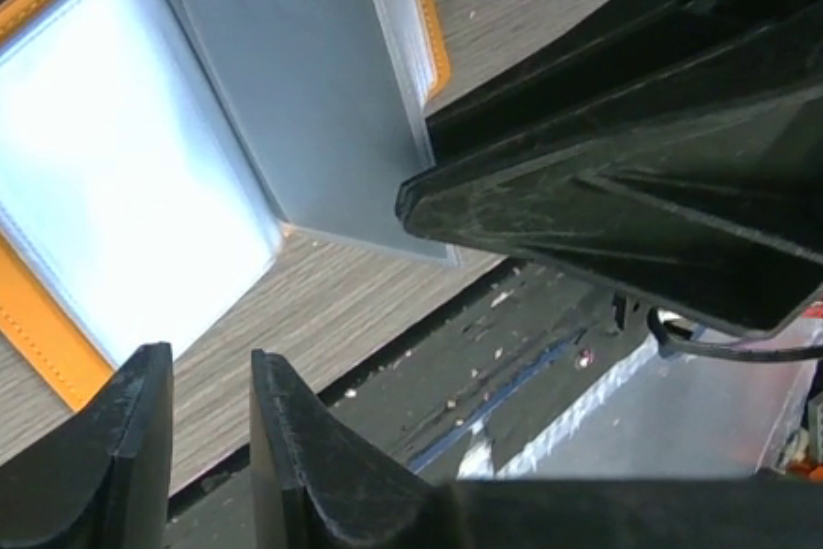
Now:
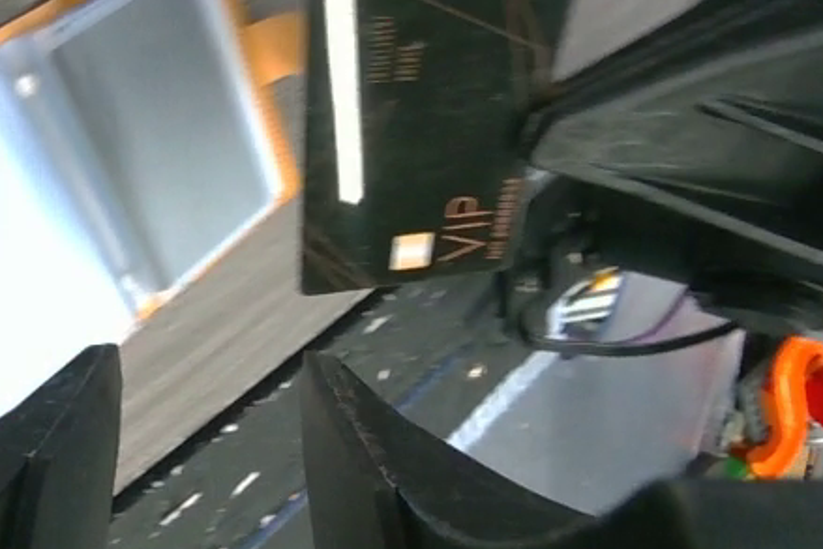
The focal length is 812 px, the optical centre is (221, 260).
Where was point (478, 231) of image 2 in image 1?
moved
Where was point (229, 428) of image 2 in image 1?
[350, 393]
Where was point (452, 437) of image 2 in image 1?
[549, 427]
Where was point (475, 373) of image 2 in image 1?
[584, 362]
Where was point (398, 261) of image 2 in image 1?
moved
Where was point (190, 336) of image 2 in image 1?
[328, 289]
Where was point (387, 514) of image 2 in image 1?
on the gripper
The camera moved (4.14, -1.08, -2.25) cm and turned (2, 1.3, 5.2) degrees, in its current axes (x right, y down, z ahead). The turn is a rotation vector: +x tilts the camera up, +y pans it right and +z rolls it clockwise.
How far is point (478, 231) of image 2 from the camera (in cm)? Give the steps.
In image 1: it moved, so can't triangulate
Depth ≈ 18.6 cm
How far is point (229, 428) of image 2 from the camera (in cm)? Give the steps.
In image 1: (350, 393)
Lens distortion: small
With the camera's turn undone = (350, 393) rotated by (-2, -1.3, -5.2) degrees = (345, 410)
Disparity in x = 345 - 229 = 116 px
Pixels from centre = 345 - 221 = 124 px
Depth = (focal length * move right - pixels from centre * move ahead) / disparity = (812 * 4.14 - 124 * (-2.25)) / 116 = (3361.68 - (-279)) / 116 = 3640.68 / 116 = 31.4 cm
